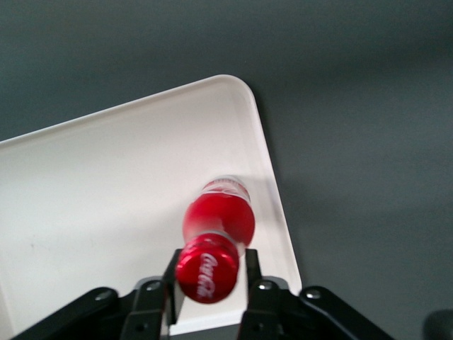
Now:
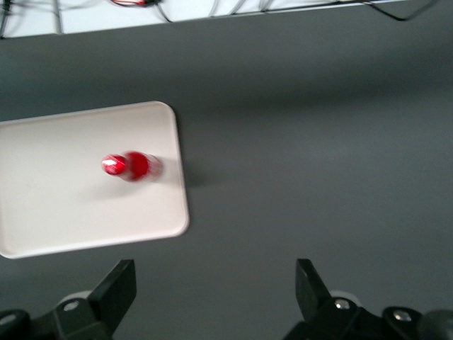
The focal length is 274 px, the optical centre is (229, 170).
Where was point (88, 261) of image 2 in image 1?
out of view
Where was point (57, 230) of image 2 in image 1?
hidden
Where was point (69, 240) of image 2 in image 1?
hidden
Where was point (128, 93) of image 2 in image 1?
[167, 68]
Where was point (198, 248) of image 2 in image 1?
hidden
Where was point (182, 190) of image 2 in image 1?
[285, 233]
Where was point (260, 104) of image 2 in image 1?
[419, 51]
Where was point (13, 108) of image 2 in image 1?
out of view
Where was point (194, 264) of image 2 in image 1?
out of view
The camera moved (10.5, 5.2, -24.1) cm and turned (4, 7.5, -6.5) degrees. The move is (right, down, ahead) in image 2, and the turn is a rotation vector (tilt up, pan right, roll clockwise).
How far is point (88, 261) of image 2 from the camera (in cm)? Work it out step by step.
In image 1: out of view, so can't triangulate
Depth by eye ~ 52.5 cm
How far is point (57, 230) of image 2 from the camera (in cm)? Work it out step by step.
In image 1: hidden, so can't triangulate
Depth by eye ~ 52.3 cm
